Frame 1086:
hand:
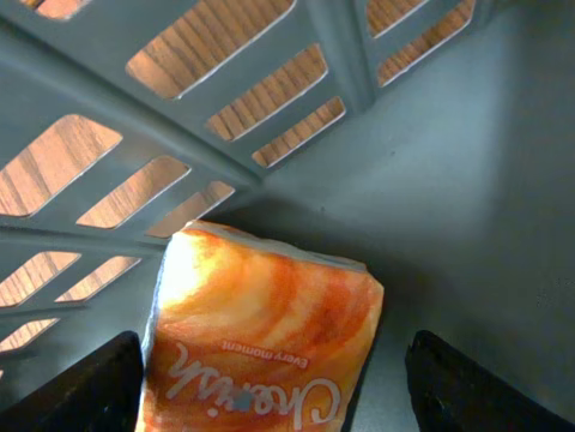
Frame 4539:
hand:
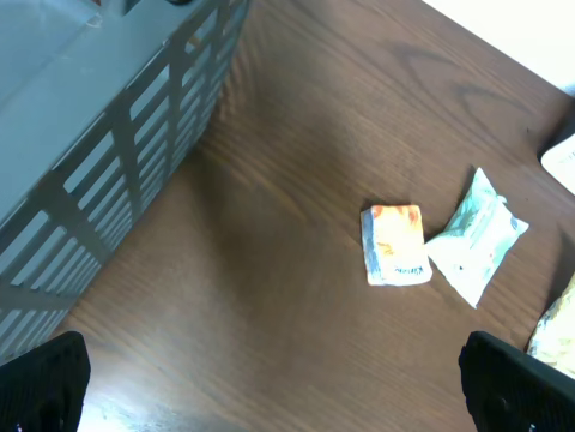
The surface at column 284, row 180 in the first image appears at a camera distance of 11.4 cm.
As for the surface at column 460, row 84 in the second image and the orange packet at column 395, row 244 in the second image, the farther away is the surface at column 460, row 84 in the second image.
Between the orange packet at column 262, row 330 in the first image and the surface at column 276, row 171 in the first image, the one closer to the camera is the orange packet at column 262, row 330 in the first image.
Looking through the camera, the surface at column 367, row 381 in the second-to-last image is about 11.5 cm away.
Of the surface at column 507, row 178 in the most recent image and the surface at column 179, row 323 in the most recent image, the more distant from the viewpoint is the surface at column 507, row 178 in the most recent image.
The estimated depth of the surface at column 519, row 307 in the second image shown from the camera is 41.4 cm.
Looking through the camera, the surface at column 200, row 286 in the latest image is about 34.0 cm away.
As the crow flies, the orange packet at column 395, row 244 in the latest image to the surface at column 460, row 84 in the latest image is 24.6 cm.
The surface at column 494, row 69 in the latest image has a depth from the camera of 50.7 cm.
